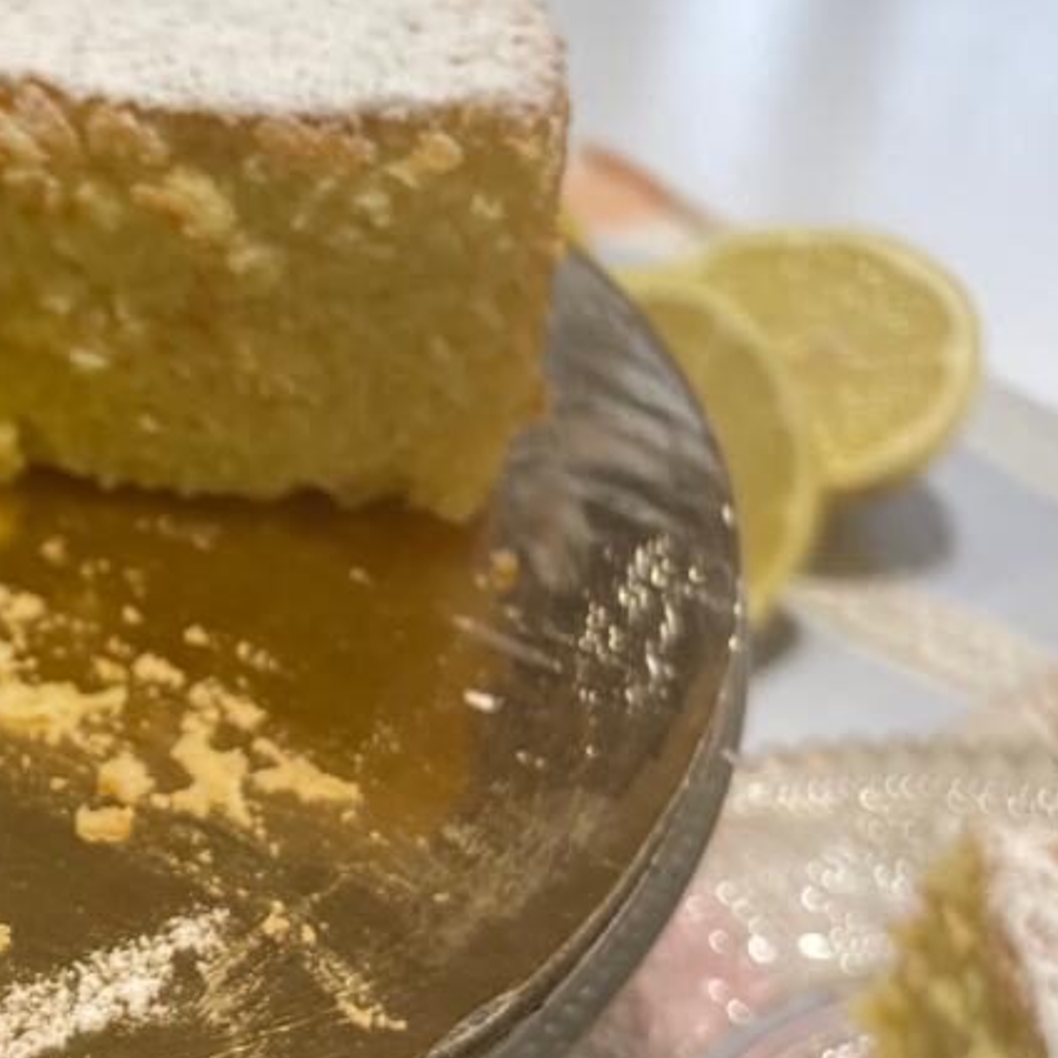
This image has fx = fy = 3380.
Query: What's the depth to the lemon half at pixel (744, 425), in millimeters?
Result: 534 millimeters.
